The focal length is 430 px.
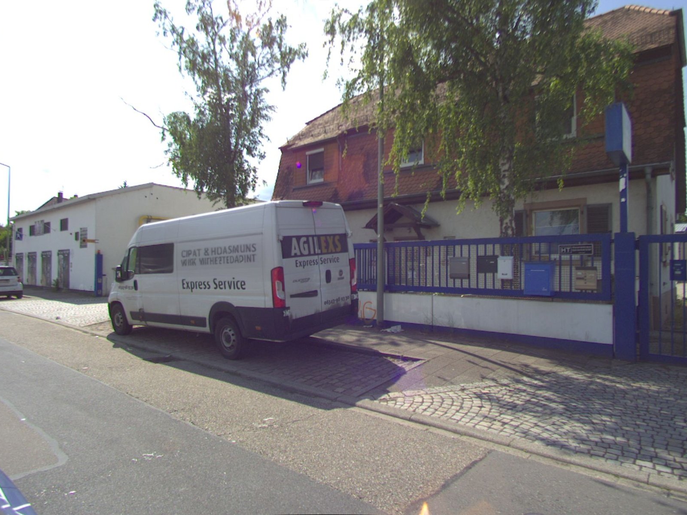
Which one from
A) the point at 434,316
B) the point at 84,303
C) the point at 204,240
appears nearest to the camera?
the point at 204,240

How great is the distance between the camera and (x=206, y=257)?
7.30 m

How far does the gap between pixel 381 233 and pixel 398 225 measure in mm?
5351

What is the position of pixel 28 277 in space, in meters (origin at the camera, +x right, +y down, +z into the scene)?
(-20.22, 1.22, 26.73)

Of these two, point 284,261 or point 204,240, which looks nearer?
point 284,261

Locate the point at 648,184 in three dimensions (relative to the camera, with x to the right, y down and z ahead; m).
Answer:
(6.78, -1.59, 9.80)

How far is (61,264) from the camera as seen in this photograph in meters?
22.8

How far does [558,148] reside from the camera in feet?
26.9

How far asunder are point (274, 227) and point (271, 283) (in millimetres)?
810

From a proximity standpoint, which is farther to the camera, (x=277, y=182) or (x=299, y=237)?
(x=277, y=182)

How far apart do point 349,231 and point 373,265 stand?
1967 mm

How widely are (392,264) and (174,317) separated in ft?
15.5

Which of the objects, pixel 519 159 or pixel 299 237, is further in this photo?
pixel 519 159

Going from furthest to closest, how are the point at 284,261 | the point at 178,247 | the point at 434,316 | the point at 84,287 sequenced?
1. the point at 84,287
2. the point at 434,316
3. the point at 178,247
4. the point at 284,261

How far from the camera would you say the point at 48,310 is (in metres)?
15.3

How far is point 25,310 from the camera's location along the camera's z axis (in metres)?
15.4

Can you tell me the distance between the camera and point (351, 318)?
7.70 meters

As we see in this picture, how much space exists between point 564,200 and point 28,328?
1425 centimetres

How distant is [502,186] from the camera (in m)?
8.82

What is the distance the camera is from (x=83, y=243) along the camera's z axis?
1971 centimetres

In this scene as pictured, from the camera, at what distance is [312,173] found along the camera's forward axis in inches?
697

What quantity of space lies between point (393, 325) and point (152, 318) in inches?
198

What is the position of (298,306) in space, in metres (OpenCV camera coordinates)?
(-0.70, 0.73, 6.55)
